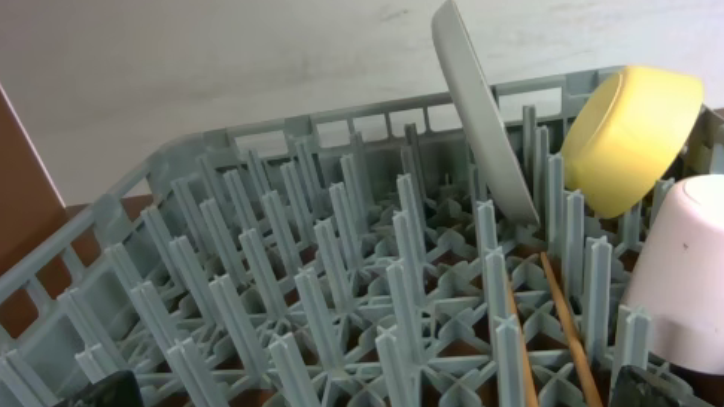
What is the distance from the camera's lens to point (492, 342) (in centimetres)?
28.9

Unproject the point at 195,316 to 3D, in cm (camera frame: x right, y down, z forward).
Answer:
(-13.2, 9.1, 38.7)

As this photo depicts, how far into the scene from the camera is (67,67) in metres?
0.626

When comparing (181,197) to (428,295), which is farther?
(181,197)

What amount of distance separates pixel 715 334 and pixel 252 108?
1.747 feet

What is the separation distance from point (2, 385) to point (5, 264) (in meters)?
0.393

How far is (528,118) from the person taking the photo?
45.4cm

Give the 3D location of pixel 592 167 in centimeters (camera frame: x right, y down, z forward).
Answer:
(16.2, -2.5, 33.5)

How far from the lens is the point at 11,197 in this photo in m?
0.636

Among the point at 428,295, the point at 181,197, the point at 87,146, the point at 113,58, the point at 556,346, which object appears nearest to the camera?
the point at 556,346

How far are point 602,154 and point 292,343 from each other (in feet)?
0.797

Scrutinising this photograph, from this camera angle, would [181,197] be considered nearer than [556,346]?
No

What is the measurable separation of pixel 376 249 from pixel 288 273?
0.076 metres

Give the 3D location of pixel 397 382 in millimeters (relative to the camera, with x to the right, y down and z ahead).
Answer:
(17, 85, 227)

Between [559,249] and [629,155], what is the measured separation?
84mm

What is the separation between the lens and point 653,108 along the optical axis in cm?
31.1

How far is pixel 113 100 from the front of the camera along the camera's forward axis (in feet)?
2.091

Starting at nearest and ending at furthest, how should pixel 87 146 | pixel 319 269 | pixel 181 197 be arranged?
pixel 319 269 → pixel 181 197 → pixel 87 146

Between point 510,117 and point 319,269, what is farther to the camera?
point 510,117

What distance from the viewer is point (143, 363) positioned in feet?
1.115

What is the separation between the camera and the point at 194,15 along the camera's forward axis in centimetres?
57.6

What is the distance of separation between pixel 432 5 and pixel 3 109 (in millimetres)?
565

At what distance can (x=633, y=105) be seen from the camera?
0.316 metres
